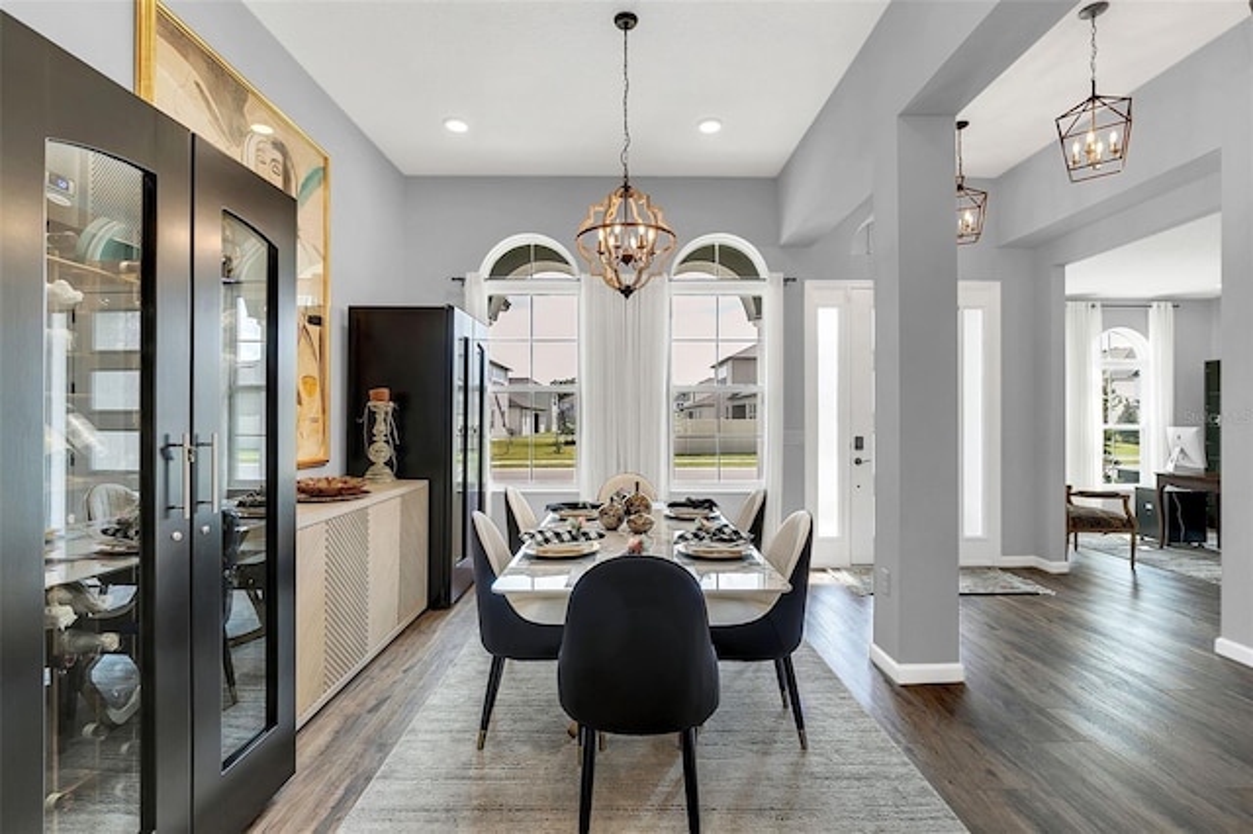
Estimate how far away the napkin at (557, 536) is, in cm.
262.1
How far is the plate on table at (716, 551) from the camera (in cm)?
242.8
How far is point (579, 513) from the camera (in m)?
3.400
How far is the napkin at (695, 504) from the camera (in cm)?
351.6
